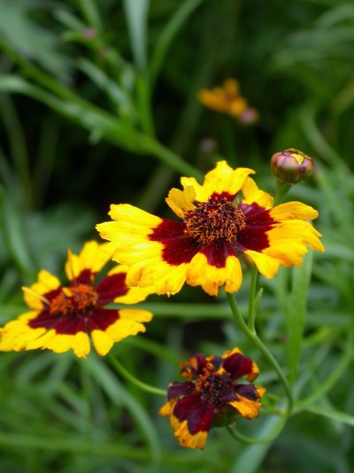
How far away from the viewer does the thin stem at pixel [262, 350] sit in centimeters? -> 15.8 centimeters.
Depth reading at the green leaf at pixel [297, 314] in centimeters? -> 18.0 centimeters.
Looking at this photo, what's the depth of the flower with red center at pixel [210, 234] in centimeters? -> 15.8 centimeters or so.
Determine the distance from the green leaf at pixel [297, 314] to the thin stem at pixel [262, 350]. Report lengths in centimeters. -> 2.4 centimeters
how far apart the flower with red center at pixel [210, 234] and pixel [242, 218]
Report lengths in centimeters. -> About 0.7 centimeters, straight-line.
